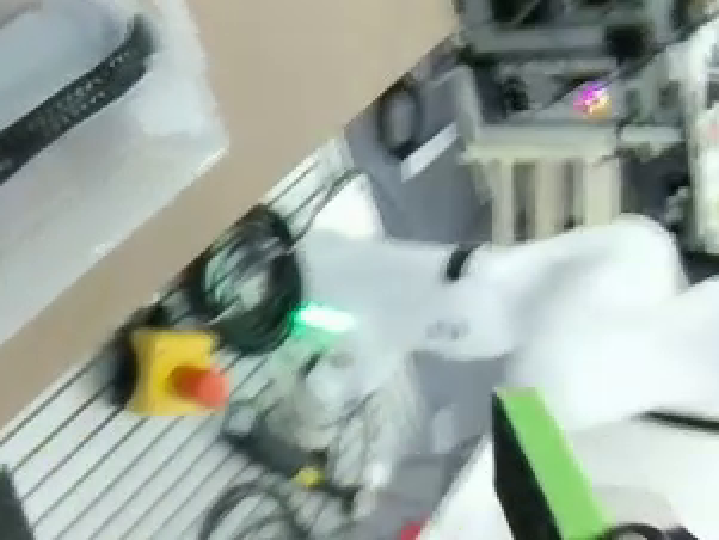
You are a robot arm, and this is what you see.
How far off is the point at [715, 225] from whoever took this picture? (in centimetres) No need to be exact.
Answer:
roughly 245 cm
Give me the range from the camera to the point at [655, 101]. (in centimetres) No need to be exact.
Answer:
roughly 260 cm
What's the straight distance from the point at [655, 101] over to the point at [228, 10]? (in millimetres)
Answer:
roughly 2213 mm
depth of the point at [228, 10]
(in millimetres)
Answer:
roughly 669 mm
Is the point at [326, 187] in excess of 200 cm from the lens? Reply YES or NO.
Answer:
NO
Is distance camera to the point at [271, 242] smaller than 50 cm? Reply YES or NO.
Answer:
NO
